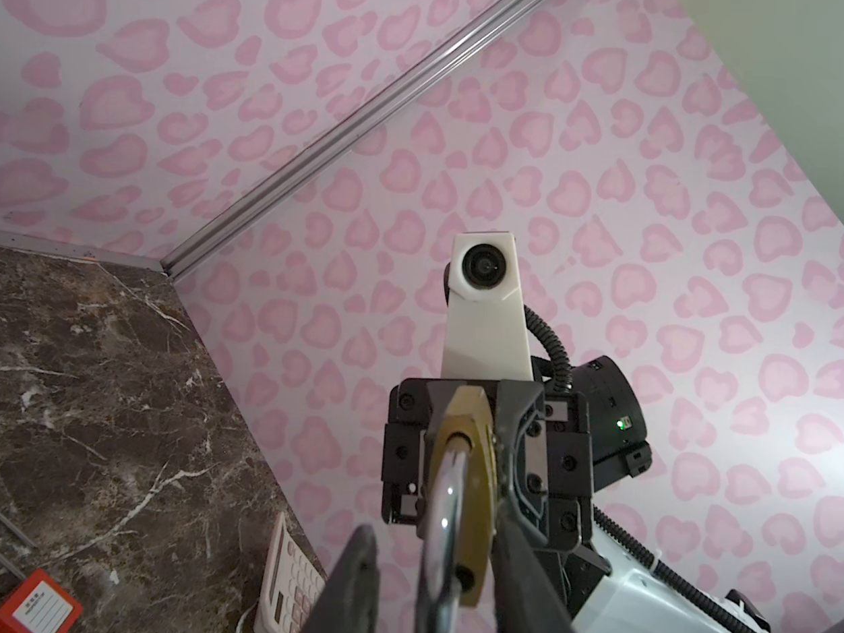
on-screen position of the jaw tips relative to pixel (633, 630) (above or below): Above.
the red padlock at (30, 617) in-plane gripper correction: Left: 27.7 centimetres; down: 24.5 centimetres.
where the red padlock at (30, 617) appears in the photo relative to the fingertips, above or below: Below.
